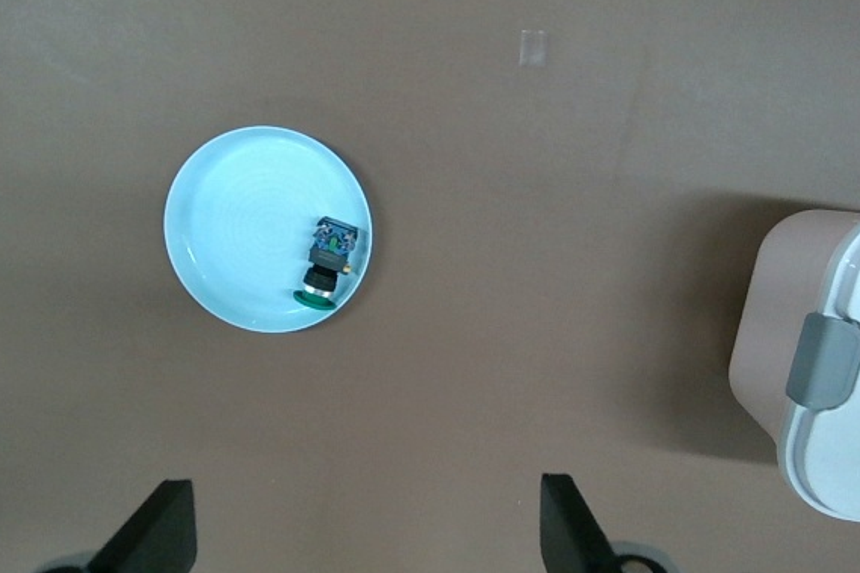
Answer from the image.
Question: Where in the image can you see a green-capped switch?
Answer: (330, 263)

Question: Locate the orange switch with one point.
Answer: Not found

